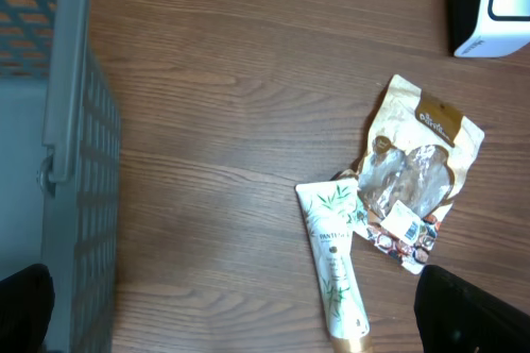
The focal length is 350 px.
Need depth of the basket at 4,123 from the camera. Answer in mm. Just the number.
440

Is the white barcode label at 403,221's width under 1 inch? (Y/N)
N

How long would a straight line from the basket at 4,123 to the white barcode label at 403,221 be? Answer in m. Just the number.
0.524

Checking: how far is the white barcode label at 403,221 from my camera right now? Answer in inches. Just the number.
17.1

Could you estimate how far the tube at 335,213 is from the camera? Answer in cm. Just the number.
43.0

